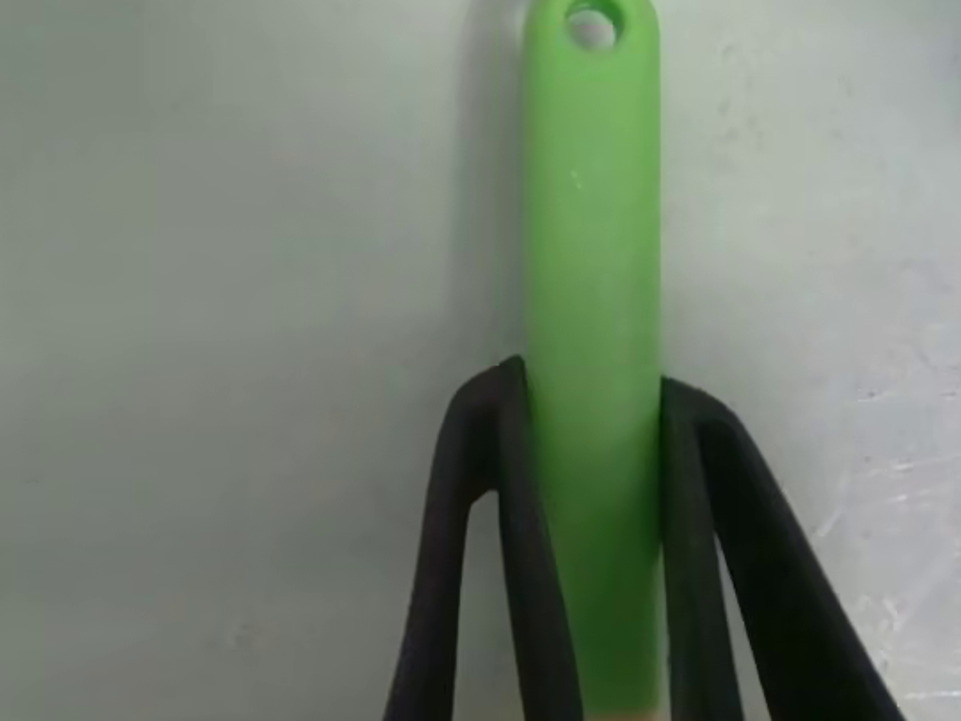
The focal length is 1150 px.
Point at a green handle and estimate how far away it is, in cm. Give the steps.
Position in the image: (590, 84)
Endpoints: (529, 342), (658, 341)
Size in the image = sqrt((658 - 529)^2 + (342 - 341)^2) = 129 px
Actual size ≈ 1.4 cm
Depth = focal length * actual size / size in the image = 1150 * 1.4 / 129 = 12.5 cm
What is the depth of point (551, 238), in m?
0.119
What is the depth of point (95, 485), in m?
0.137
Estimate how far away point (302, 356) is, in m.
0.136
